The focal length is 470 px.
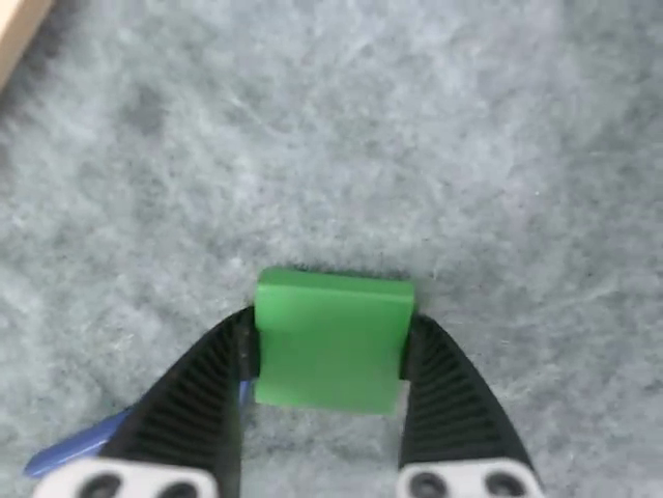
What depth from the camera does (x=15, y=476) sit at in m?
0.14

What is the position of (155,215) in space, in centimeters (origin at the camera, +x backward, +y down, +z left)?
(-10.7, -0.6, 3.9)

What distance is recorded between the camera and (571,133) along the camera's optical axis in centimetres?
10.7

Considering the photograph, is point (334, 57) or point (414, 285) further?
point (414, 285)

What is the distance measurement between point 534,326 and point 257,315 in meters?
0.07

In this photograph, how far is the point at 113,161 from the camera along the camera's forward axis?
0.10m

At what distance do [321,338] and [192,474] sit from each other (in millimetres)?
45

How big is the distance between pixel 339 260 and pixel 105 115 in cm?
6.0

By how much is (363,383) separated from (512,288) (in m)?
0.04

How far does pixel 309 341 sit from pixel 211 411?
0.097 ft

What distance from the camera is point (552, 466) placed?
0.475ft

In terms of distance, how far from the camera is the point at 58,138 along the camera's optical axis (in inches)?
3.91

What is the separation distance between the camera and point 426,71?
0.10 m

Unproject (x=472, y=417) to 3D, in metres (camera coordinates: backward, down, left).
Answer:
(-0.087, 0.032, -0.027)

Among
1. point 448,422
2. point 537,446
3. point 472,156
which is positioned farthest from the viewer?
point 537,446

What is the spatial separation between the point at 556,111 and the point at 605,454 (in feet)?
0.35

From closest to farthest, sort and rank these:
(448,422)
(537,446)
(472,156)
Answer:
(448,422)
(472,156)
(537,446)

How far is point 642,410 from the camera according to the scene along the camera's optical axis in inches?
5.45

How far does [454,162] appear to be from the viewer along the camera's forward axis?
0.352ft

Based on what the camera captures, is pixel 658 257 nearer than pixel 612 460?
Yes

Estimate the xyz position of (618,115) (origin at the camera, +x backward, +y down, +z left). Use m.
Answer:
(-0.106, -0.029, -0.066)

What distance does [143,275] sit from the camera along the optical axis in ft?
0.37

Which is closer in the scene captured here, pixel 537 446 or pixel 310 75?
pixel 310 75
